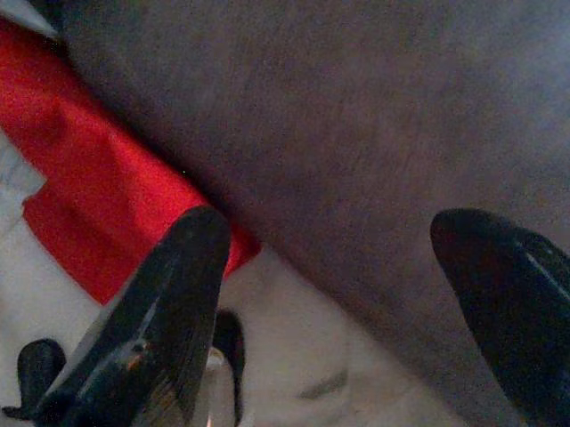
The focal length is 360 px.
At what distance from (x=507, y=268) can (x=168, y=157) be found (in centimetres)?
25.4

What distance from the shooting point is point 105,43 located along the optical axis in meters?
0.242

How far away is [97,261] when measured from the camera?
0.534 metres

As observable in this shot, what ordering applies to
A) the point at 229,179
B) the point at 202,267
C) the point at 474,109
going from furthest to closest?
1. the point at 229,179
2. the point at 474,109
3. the point at 202,267

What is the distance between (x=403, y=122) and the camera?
21.2 centimetres

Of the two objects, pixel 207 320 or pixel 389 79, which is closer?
pixel 207 320

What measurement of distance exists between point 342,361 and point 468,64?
54.9 centimetres

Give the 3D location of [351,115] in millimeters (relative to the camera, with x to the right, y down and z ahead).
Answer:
(39, -56, 214)

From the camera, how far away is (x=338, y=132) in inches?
8.49

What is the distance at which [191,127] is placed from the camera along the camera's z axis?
0.236 meters

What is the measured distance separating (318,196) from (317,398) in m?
0.520

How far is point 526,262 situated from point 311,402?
2.105 feet

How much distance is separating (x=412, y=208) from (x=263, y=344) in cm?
48.6

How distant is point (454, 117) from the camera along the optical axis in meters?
0.211

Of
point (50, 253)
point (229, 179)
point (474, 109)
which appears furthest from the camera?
point (50, 253)

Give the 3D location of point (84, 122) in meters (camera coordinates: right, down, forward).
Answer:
(-0.160, -0.069, 0.285)

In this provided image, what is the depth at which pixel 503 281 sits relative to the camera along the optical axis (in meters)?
0.072

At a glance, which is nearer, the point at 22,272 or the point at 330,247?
the point at 330,247

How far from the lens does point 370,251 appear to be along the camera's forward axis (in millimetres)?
231

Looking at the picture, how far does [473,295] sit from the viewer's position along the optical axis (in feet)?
0.276

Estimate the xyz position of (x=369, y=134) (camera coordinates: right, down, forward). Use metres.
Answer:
(0.049, -0.044, 0.214)

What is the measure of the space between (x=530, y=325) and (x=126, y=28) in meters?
0.258

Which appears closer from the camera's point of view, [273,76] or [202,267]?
[202,267]
